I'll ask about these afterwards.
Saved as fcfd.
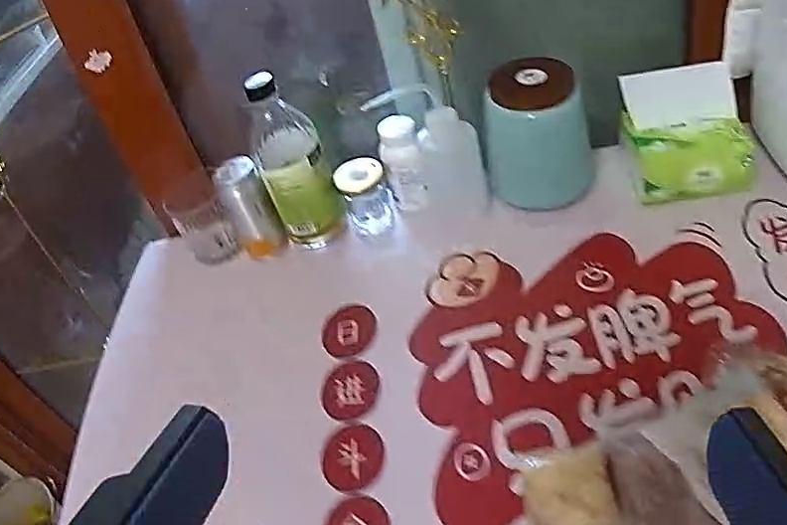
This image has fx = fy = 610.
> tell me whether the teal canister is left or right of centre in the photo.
right
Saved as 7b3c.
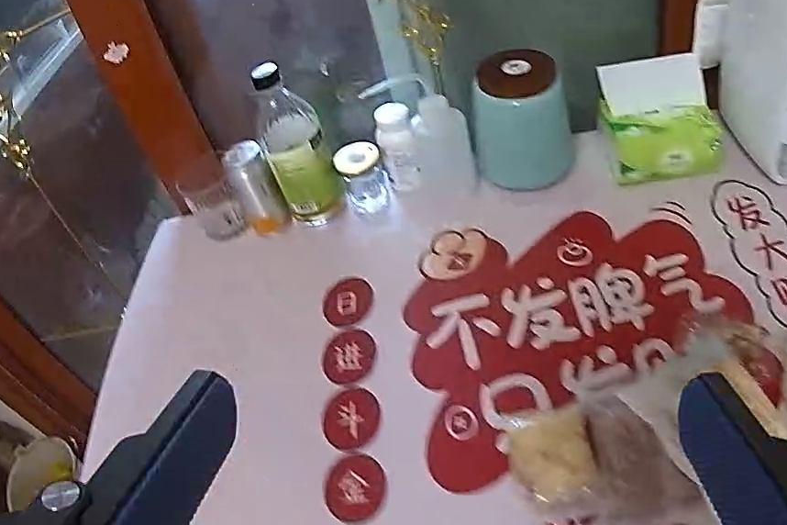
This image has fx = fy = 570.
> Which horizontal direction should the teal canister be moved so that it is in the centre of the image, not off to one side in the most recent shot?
left
